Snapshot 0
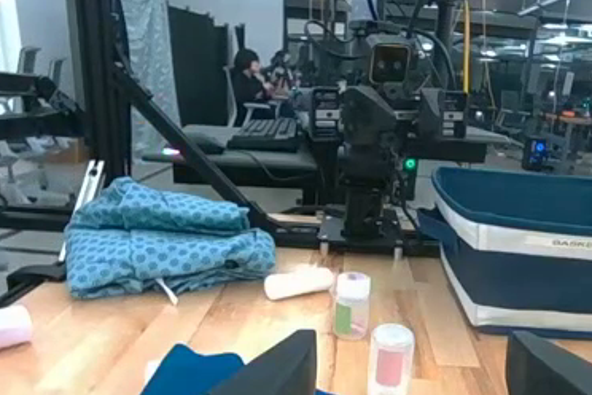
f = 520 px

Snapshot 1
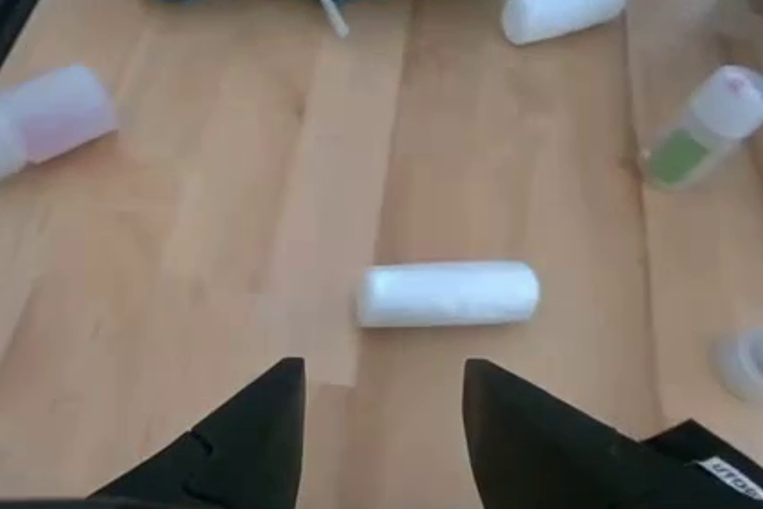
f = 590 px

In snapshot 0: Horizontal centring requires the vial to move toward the left.
